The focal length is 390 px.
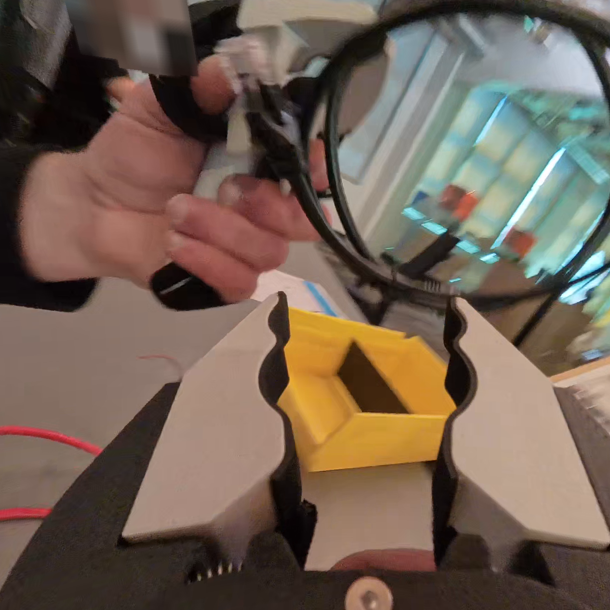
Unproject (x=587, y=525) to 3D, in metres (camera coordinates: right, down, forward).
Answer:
(0.045, 0.036, 0.053)

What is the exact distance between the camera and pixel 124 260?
229mm

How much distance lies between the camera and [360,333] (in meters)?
0.620

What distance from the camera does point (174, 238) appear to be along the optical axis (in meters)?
0.198

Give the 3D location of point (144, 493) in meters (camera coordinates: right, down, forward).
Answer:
(-0.027, 0.033, 0.069)

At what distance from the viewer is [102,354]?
471mm

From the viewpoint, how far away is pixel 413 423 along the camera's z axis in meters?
0.437

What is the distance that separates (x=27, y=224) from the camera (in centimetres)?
23.4

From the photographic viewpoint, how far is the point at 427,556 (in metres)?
0.373

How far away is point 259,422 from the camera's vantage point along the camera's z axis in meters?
0.081

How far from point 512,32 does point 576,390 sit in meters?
5.096

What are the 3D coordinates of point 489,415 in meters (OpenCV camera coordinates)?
(0.040, 0.024, 0.076)

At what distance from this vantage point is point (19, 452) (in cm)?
33.3
